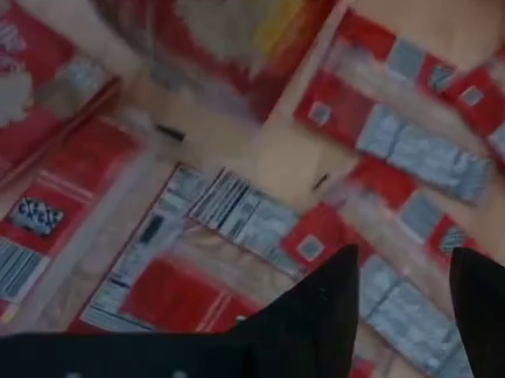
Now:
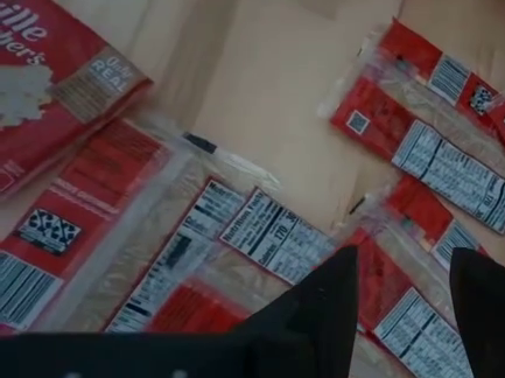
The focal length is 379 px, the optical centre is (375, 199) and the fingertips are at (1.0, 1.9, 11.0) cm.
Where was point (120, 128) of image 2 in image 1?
[96, 124]
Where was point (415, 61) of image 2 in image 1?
[370, 47]
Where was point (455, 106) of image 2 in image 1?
[413, 86]
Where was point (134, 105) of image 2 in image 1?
[108, 102]
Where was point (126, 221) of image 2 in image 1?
[104, 204]
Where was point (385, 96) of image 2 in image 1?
[344, 84]
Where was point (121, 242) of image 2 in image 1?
[101, 223]
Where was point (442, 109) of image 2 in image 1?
[401, 90]
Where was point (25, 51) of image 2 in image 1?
[8, 61]
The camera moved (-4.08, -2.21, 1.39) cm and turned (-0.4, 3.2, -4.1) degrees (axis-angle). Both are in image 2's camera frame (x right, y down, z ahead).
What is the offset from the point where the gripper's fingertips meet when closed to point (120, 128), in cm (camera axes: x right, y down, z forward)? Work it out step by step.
Match in image 1: (96, 124)
Lens distortion: small
With the camera's turn undone = (96, 124) rotated by (0.4, -3.2, 4.1) degrees = (68, 96)
Disparity in x = 68 - 120 = -52 px
Pixels from centre = 68 - 375 = -307 px
Depth = (focal length * move right - pixels from centre * move ahead) / disparity = (379 * (-4.08) - (-307) * 1.39) / (-52) = (-1546.32 - (-426.73)) / (-52) = -1119.59 / (-52) = 21.5 cm
Right of the camera ≈ -14.7 cm
Down from the camera ≈ -4.1 cm
Offset = (right, down, depth) - fingertips = (-14.7, -4.1, 21.5) - (1.0, 1.9, 11.0) = (-15.7, -6.0, 10.5) cm
Would closing now pinch that exact spot? no
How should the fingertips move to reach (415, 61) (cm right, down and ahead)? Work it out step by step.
Match in image 1: (370, 47)
Lens distortion: small
With the camera's turn undone = (370, 47) rotated by (0.4, -3.2, 4.1) degrees = (360, 43)
Disparity in x = 360 - 415 = -55 px
Pixels from centre = 360 - 375 = -15 px
Depth = (focal length * move right - pixels from centre * move ahead) / disparity = (379 * (-4.08) - (-15) * 1.39) / (-55) = (-1546.32 - (-20.85)) / (-55) = -1525.47 / (-55) = 27.7 cm
Right of the camera = (x - centre x) * depth / focal length = (415 - 375) * 27.7 / 379 = 2.9 cm
Down from the camera = (y - centre y) * depth / focal length = (61 - 199) * 27.7 / 379 = -10.1 cm
Offset = (right, down, depth) - fingertips = (2.9, -10.1, 27.7) - (1.0, 1.9, 11.0) = (1.9, -12.0, 16.7) cm
Would closing now pinch that exact spot? no
